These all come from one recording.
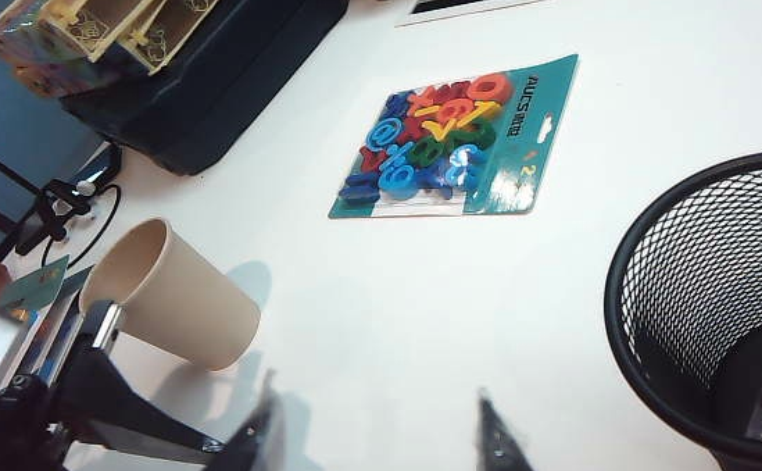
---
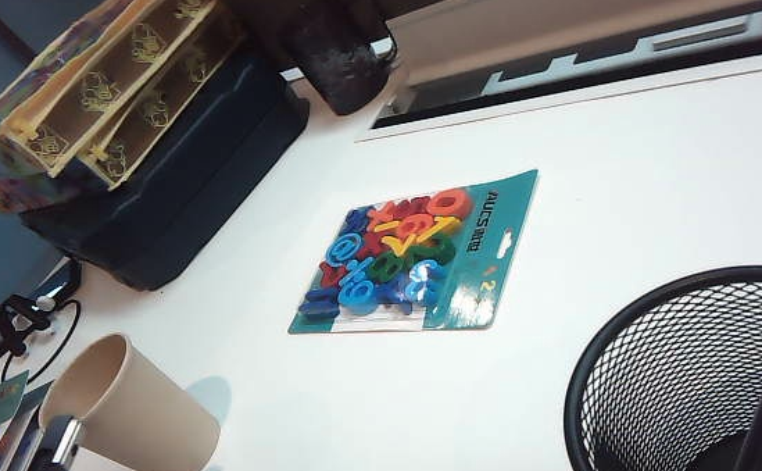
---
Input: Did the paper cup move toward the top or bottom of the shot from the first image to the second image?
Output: bottom
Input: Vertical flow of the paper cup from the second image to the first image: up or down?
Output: up
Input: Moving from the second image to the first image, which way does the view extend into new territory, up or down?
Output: down
